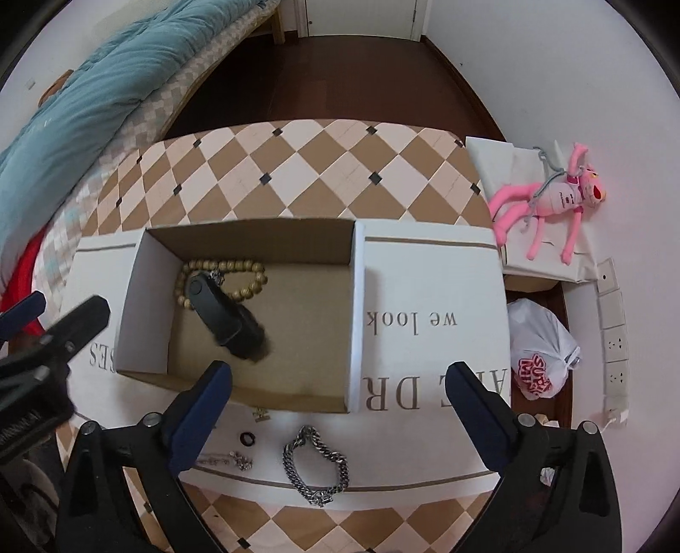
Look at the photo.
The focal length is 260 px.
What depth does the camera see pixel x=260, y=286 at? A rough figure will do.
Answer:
0.22 meters
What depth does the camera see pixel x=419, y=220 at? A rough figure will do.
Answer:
0.25 meters
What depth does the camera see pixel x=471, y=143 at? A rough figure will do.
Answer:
0.61 meters
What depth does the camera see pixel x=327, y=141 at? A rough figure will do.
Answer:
0.28 meters
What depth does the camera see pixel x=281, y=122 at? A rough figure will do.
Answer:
0.30 meters
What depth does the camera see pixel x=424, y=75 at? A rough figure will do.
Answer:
1.08 meters
